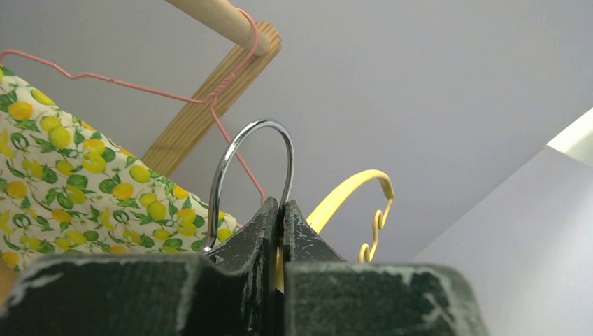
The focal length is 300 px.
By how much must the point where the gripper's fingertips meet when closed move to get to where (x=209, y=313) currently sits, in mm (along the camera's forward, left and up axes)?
(-108, 6, -2)

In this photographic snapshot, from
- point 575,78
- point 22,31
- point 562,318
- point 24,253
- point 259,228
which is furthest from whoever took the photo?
point 575,78

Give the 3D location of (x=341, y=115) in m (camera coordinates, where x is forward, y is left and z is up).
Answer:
(0.658, -0.100, 0.119)

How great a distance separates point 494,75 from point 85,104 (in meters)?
0.86

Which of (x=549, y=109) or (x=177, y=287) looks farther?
(x=549, y=109)

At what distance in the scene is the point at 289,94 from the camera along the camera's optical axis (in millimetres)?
616

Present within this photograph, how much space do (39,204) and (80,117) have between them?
270 mm

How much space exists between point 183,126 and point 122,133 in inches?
9.27

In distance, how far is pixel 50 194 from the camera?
0.35 meters

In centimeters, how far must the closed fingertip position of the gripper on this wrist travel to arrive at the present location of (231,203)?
58.2

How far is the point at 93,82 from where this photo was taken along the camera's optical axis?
0.54 meters

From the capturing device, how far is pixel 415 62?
63.3 centimetres

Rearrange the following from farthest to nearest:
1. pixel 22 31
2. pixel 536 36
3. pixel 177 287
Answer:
1. pixel 536 36
2. pixel 22 31
3. pixel 177 287

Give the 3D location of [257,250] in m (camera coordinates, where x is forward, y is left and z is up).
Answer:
(0.084, 0.011, -0.022)

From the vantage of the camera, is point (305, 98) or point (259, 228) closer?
point (259, 228)

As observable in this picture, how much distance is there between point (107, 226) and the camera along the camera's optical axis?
37.3 centimetres

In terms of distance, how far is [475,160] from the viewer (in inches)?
30.90

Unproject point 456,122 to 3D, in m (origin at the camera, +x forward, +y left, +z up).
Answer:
(0.721, -0.388, 0.115)

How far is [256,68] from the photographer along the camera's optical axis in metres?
0.41

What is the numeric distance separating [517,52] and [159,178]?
777mm

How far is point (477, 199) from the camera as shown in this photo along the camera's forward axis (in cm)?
84.9

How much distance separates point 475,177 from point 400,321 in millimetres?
916

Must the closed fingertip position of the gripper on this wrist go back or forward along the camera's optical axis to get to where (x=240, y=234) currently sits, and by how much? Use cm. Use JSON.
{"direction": "back", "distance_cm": 5.1}

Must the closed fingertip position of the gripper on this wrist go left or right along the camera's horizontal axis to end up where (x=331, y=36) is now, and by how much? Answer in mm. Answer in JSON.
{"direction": "right", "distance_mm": 74}

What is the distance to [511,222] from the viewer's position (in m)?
0.77

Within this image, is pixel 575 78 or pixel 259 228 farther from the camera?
pixel 575 78

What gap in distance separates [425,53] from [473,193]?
1.434 feet
